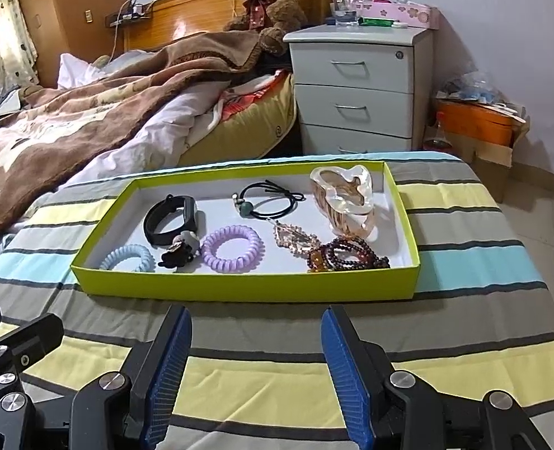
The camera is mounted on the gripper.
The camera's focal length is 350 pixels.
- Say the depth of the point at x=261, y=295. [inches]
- 10 in
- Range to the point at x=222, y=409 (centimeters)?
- 19 cm
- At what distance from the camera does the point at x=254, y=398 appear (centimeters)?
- 19 cm
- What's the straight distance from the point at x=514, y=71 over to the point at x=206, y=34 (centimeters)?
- 116 cm
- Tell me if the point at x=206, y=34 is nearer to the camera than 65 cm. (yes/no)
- no
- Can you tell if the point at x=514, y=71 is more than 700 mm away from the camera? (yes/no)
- yes
